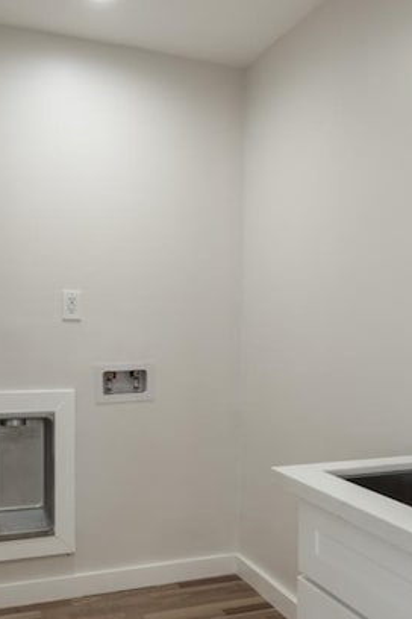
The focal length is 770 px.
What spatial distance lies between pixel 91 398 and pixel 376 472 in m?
1.99

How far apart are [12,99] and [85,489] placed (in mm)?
1807

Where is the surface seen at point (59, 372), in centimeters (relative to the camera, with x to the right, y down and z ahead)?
(-66, 27, 366)

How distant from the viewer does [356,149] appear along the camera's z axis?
278 centimetres

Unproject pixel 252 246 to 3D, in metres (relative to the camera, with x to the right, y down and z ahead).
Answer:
(0.23, -0.32, 3.79)

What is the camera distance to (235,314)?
395 centimetres

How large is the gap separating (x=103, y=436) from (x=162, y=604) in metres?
0.77

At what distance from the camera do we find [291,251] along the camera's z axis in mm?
3349

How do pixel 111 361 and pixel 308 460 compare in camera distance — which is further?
pixel 111 361

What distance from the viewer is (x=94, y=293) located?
370 centimetres

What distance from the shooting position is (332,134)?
2.96 metres

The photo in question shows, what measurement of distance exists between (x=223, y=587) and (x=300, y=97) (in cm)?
228

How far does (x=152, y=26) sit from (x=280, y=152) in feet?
2.67

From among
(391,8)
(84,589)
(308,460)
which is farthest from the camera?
(84,589)

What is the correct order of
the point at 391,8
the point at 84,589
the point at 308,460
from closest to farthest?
the point at 391,8 < the point at 308,460 < the point at 84,589

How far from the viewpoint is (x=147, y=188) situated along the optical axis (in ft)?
12.3

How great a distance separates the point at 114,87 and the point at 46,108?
341 millimetres

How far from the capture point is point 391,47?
2.54 m

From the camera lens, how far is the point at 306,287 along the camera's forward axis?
126 inches

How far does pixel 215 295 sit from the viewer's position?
3.91 meters

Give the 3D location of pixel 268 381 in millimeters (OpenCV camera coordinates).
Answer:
(295, 318, 3593)

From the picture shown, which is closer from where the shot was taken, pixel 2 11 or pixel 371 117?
pixel 371 117

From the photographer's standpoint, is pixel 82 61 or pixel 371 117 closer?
pixel 371 117
